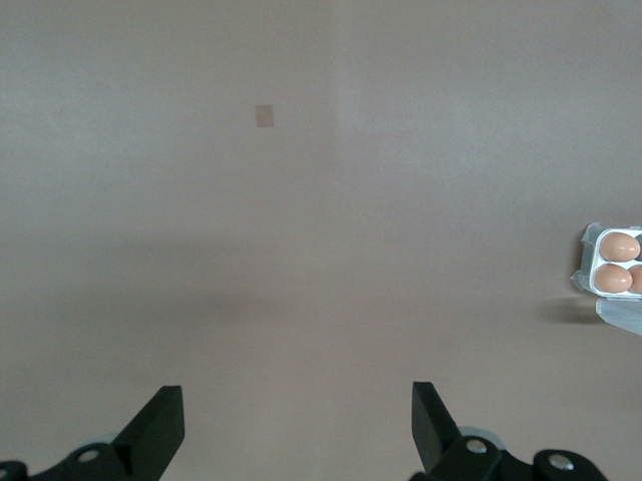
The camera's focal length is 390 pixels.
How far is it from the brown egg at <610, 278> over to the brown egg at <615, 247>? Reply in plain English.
~44 millimeters
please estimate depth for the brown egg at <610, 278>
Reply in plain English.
Somewhere near 536 millimeters.
